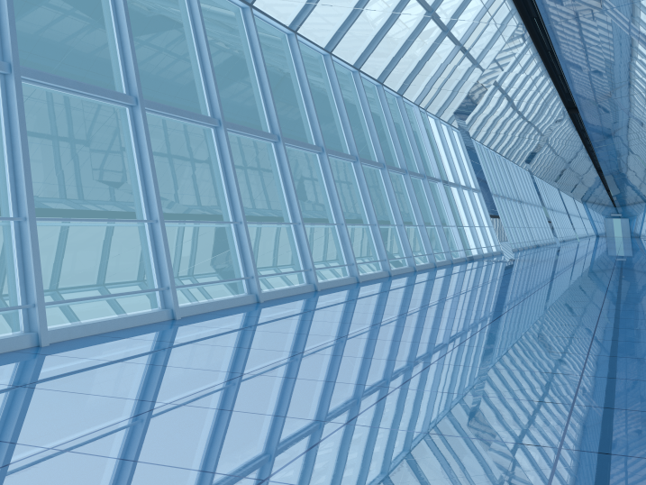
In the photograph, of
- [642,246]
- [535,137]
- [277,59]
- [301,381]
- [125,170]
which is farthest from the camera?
[642,246]

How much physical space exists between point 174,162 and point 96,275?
306 inches

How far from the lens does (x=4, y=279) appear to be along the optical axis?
152ft

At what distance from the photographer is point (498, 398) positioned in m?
4.94

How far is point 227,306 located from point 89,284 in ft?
115

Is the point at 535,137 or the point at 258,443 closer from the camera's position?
the point at 258,443

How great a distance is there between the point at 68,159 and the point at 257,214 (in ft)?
52.5

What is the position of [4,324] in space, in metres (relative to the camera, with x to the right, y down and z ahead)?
(-17.77, 4.27, 46.31)

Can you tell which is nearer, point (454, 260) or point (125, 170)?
point (454, 260)

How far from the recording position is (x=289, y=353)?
6.38m

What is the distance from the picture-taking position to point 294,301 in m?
10.4

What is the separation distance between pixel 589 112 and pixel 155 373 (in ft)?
51.3

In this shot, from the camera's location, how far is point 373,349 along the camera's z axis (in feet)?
21.9

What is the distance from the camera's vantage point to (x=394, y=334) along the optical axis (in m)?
7.60

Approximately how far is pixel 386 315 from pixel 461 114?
1578cm

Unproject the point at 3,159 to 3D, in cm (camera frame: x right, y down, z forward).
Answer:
(-1935, -479, 4691)

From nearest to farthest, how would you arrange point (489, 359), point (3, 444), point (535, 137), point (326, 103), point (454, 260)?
1. point (3, 444)
2. point (489, 359)
3. point (454, 260)
4. point (535, 137)
5. point (326, 103)

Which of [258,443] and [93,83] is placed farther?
[93,83]

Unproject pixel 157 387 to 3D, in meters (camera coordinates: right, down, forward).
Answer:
(-0.99, 0.80, 5.06)

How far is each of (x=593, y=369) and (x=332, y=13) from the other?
7.43 m

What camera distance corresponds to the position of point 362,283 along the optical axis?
1378 cm

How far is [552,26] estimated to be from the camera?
1025 cm

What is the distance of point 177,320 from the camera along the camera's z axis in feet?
27.1
